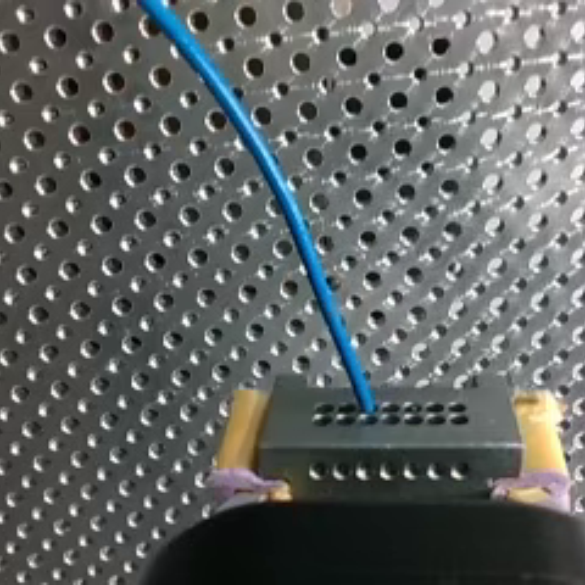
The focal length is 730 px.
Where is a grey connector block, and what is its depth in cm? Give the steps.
Location: (388, 454)
Opposite edges: (257, 438), (520, 438)
Apparent size = 520 − 257 = 263 px
Actual size ≈ 4.1 cm
Distance = focal length × actual size ÷ apparent size = 730 × 4.1 ÷ 263 = 11.4 cm
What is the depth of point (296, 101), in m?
0.32
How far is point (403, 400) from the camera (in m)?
0.12
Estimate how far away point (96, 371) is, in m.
0.36
